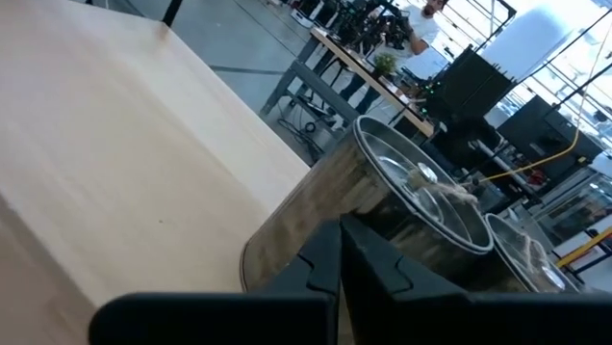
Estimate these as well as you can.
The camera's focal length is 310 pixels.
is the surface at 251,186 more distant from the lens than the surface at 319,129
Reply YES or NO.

NO

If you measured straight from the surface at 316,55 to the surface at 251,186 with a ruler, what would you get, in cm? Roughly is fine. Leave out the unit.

284

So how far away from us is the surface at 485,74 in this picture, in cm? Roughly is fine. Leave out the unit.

266

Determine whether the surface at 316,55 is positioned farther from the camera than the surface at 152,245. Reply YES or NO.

YES

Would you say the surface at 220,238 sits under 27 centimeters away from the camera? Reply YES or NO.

YES

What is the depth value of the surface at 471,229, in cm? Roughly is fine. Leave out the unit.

12

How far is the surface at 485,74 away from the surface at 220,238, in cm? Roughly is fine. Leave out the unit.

309

